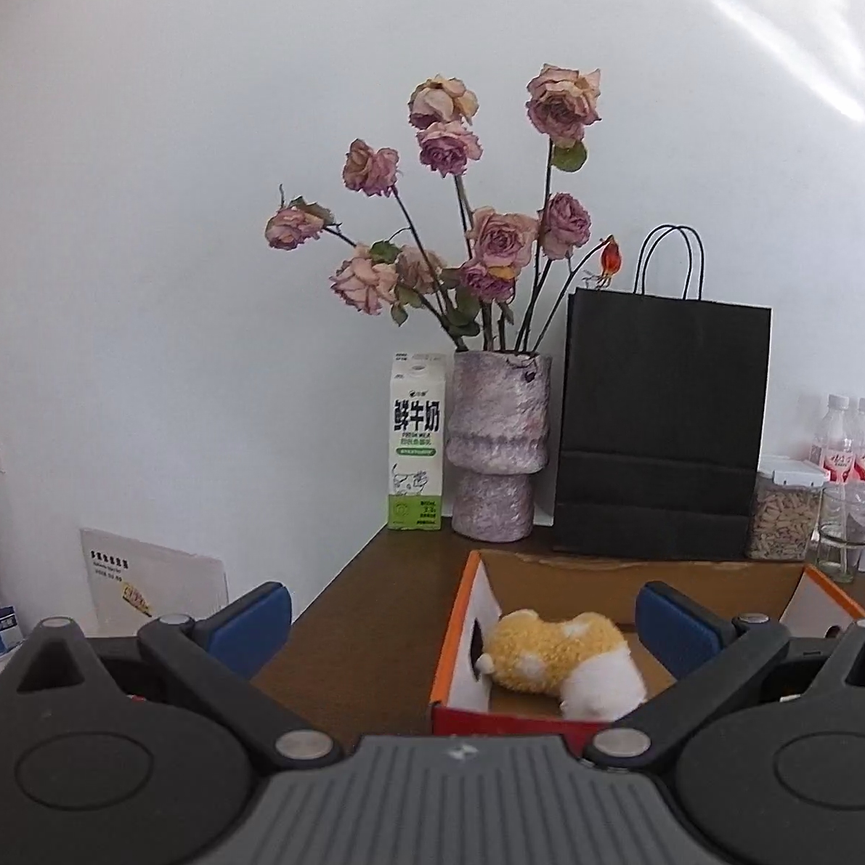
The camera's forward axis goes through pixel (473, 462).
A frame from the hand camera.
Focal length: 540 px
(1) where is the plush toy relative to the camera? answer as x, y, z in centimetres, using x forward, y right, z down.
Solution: (34.9, 7.9, 14.2)
